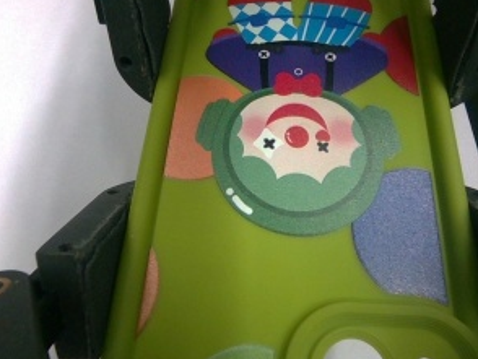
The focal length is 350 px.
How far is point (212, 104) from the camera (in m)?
0.08
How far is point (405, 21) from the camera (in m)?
0.09
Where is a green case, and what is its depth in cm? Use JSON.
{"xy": [298, 265], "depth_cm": 6.9}
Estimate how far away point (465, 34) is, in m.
0.07
